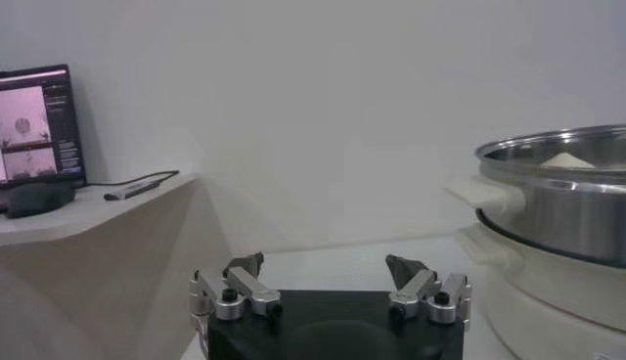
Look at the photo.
**Question:** In terms of distance from the camera, by what margin does the surface at (130, 281) exceed the surface at (302, 57)? Round it. Say it as you would aloud.
**Answer:** five inches

**Question:** How far into the scene is the surface at (313, 241), counting from the camera? Round it. Say it as you would aloud.
**Answer:** twenty-eight inches

**Question:** I'd like the distance from the camera to the surface at (480, 260). Round it. Say it as you would aloud.
**Answer:** thirteen inches

**Question:** Give me the depth of the surface at (535, 259). Round it. Say it as you would aloud.
**Answer:** twelve inches

**Question:** How far is the surface at (58, 139) from where the picture was taken? Round it. Say it as you would aloud.
**Answer:** twenty-seven inches

**Question:** How far does the surface at (293, 199) lie from the point of view of this shot? Round it. Say it as you would aloud.
**Answer:** twenty-seven inches

